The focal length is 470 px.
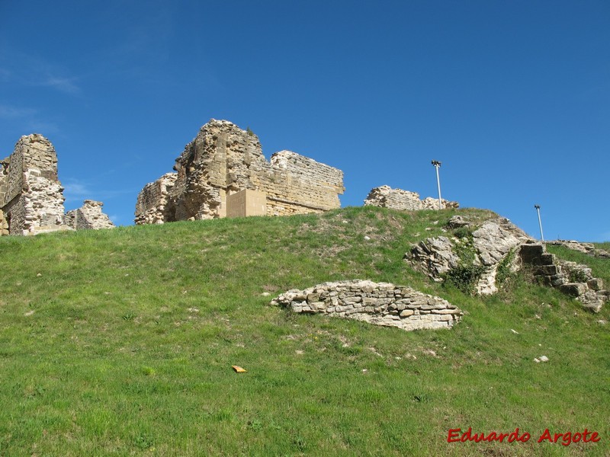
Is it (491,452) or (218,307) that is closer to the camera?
(491,452)

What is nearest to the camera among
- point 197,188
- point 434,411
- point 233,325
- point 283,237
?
point 434,411

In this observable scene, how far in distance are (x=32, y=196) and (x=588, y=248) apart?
26945mm

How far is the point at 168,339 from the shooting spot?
31.9 feet

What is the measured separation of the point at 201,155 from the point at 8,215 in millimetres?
11378

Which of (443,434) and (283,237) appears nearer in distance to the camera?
(443,434)

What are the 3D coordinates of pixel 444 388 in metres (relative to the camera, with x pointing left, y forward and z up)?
(-2.36, 7.85, -2.69)

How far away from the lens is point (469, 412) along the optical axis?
22.3 feet

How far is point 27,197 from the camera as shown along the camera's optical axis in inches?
877

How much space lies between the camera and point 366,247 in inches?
658

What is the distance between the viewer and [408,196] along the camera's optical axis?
33125 millimetres

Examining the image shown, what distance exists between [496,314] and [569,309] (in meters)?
2.82

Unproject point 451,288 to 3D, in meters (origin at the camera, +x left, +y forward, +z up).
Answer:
(-4.47, 14.20, -1.82)

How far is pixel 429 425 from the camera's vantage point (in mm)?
6258

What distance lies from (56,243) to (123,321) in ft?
25.0

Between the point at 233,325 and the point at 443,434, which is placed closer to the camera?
the point at 443,434

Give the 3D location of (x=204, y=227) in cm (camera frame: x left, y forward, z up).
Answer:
(401, 1866, 5)

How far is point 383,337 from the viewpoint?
1048 centimetres

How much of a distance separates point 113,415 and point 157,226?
1442 centimetres

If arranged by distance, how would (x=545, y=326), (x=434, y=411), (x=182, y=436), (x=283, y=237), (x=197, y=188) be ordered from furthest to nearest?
1. (x=197, y=188)
2. (x=283, y=237)
3. (x=545, y=326)
4. (x=434, y=411)
5. (x=182, y=436)

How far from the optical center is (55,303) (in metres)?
11.6

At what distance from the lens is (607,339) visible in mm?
12656

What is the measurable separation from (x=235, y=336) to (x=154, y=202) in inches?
751
